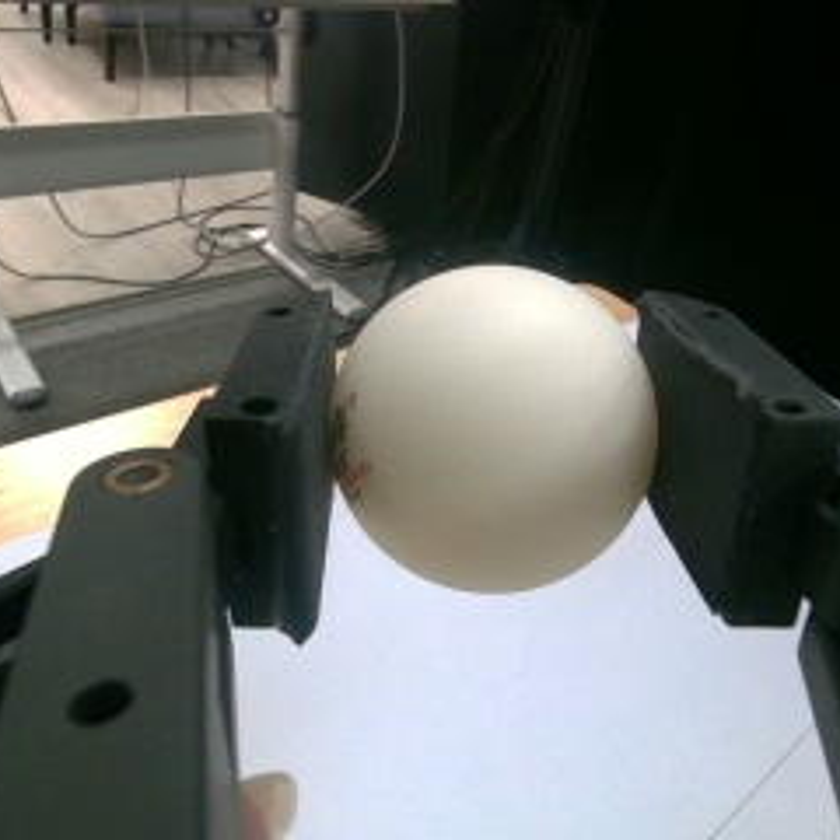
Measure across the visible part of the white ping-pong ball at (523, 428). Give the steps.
Real size ≈ 4.3 cm
Opposite edges: (337, 428), (656, 428)
Size in pixels = 656 − 337 = 319 px
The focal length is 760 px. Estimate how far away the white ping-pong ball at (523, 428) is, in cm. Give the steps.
Distance from the camera = focal length × real size ÷ size in pixels = 760 × 4.3 ÷ 319 = 10.2 cm
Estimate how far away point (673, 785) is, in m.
0.32
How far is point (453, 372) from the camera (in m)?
0.10
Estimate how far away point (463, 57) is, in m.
1.72
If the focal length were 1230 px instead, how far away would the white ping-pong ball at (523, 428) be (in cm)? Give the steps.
Distance from the camera = focal length × real size ÷ size in pixels = 1230 × 4.3 ÷ 319 = 16.6 cm
